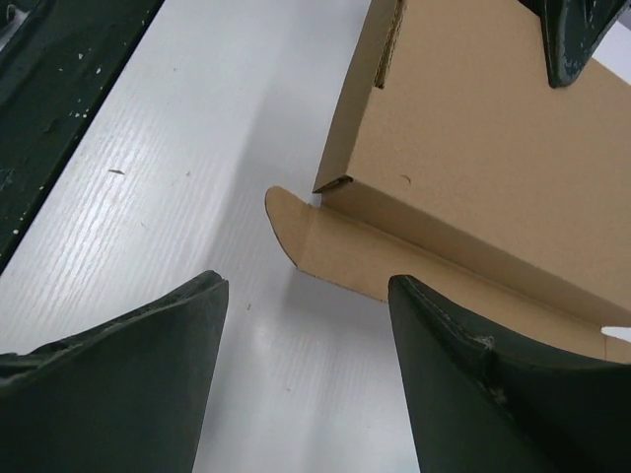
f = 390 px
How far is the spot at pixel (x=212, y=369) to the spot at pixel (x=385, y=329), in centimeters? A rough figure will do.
20
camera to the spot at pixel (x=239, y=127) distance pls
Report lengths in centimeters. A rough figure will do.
30
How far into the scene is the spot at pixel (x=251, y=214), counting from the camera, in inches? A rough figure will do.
11
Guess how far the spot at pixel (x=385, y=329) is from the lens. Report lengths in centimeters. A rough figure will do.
30
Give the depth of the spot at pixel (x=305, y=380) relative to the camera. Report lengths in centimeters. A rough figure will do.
27
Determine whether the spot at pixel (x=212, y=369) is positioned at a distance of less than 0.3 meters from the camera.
Yes
